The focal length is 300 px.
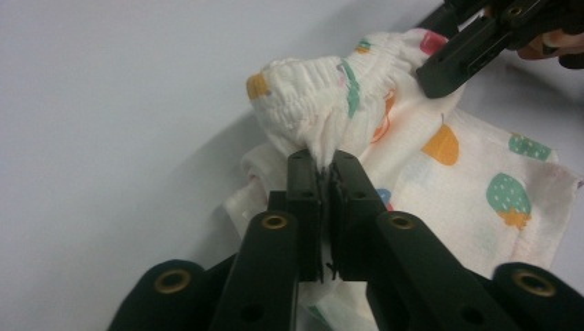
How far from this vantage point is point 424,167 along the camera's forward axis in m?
0.166

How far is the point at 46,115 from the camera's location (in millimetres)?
141

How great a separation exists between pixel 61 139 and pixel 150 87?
0.049 meters

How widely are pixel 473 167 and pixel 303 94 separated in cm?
12.5

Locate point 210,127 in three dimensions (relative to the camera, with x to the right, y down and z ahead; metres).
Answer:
(-0.042, -0.020, 0.154)

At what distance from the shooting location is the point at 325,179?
3.77 inches

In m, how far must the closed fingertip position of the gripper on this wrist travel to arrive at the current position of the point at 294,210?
0.037

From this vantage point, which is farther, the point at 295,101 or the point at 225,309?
the point at 295,101

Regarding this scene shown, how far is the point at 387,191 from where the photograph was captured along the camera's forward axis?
0.139 m

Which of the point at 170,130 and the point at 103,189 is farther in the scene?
the point at 170,130

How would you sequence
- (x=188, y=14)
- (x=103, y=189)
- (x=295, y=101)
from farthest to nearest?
1. (x=188, y=14)
2. (x=103, y=189)
3. (x=295, y=101)

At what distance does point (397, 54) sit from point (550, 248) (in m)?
0.126

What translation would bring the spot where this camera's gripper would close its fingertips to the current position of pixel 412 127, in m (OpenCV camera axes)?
(0.049, -0.026, 0.031)

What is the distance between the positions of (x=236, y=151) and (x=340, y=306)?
87 millimetres

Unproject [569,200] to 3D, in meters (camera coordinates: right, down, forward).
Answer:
(0.146, 0.018, 0.157)

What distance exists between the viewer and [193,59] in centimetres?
17.8

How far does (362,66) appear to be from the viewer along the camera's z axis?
0.132m

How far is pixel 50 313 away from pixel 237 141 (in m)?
0.098

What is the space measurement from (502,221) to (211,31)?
0.205m

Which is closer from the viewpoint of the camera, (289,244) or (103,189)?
(289,244)

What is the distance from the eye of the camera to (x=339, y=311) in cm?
9.4

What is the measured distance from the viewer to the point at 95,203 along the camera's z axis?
12.3 cm

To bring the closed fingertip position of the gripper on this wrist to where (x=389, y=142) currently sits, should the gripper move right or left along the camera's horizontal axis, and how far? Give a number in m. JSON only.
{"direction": "right", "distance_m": 0.034}

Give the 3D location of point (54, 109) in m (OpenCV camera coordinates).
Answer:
(-0.115, -0.027, 0.143)

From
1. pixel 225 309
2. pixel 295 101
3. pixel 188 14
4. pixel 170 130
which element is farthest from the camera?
pixel 188 14

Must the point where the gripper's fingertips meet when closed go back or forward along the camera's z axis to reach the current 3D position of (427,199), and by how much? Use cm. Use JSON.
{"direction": "forward", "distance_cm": 4.1}

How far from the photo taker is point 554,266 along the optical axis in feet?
0.483
